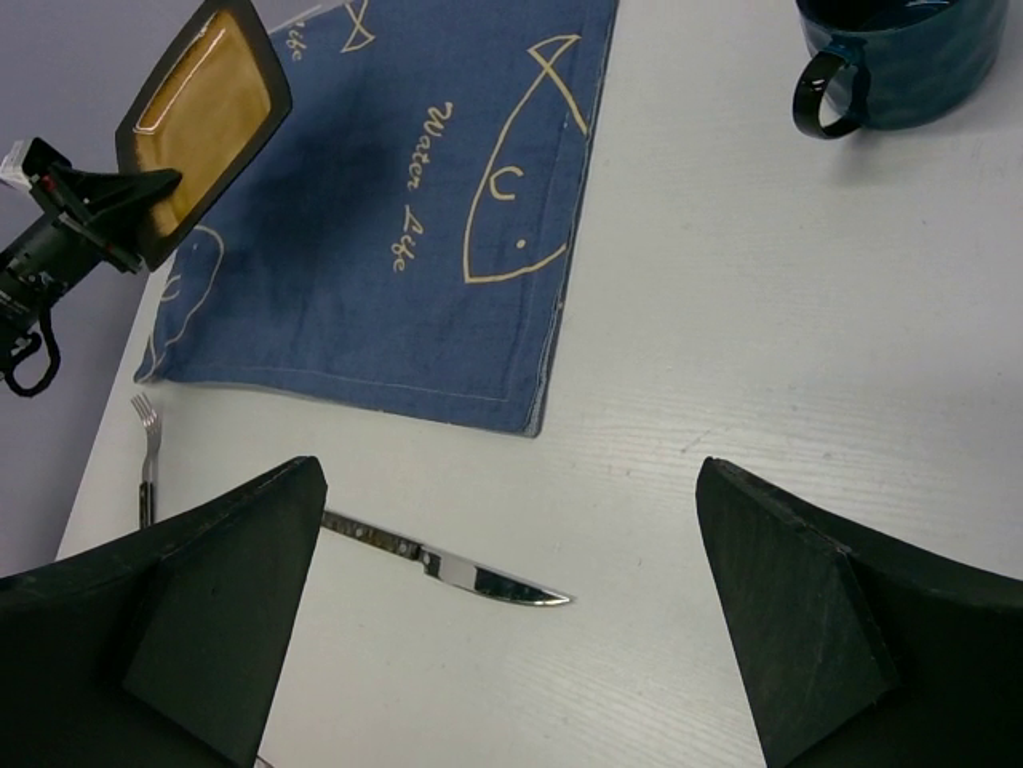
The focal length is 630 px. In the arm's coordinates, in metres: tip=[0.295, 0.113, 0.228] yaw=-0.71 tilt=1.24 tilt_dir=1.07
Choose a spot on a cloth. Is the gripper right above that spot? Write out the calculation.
Cloth: at (378, 268)
Spot straight below the gripper: (738, 537)
Offset right in the picture ≈ -0.269 m
Offset up in the picture ≈ 0.235 m
Picture right, in the arm's axes = (cos(yaw), sin(yaw)) = (cos(-0.71), sin(-0.71)) = (0.758, -0.652)
Picture up, in the arm's axes = (-sin(yaw), cos(yaw)) = (0.652, 0.758)
Move = offset right * picture right + offset up * picture up = -0.269 * (0.758, -0.652) + 0.235 * (0.652, 0.758) = (-0.051, 0.354) m
Target = tip + move = (0.295, 0.113) + (-0.051, 0.354) = (0.244, 0.467) m
Length of the move = sqrt((-0.051)^2 + 0.354^2) = 0.358 m
Lined up (within 0.02 m)? 0.358 >= 0.02, so no
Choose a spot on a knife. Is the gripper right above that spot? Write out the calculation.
Knife: at (445, 567)
Spot straight below the gripper: (738, 537)
Offset right in the picture ≈ -0.190 m
Offset up in the picture ≈ -0.010 m
Picture right, in the arm's axes = (cos(yaw), sin(yaw)) = (cos(-0.71), sin(-0.71)) = (0.758, -0.652)
Picture up, in the arm's axes = (-sin(yaw), cos(yaw)) = (0.652, 0.758)
Move = offset right * picture right + offset up * picture up = -0.190 * (0.758, -0.652) + (-0.010) * (0.652, 0.758) = (-0.151, 0.116) m
Target = tip + move = (0.295, 0.113) + (-0.151, 0.116) = (0.144, 0.229) m
Length of the move = sqrt((-0.151)^2 + 0.116^2) = 0.190 m
Lined up (within 0.02 m)? 0.190 >= 0.02, so no
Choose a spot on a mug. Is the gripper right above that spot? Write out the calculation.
Mug: at (897, 63)
Spot straight below the gripper: (738, 537)
Offset right in the picture ≈ 0.111 m
Offset up in the picture ≈ 0.210 m
Picture right, in the arm's axes = (cos(yaw), sin(yaw)) = (cos(-0.71), sin(-0.71)) = (0.758, -0.652)
Picture up, in the arm's axes = (-sin(yaw), cos(yaw)) = (0.652, 0.758)
Move = offset right * picture right + offset up * picture up = 0.111 * (0.758, -0.652) + 0.210 * (0.652, 0.758) = (0.221, 0.087) m
Target = tip + move = (0.295, 0.113) + (0.221, 0.087) = (0.516, 0.200) m
Length of the move = sqrt(0.221^2 + 0.087^2) = 0.238 m
Lined up (within 0.02 m)? 0.238 >= 0.02, so no
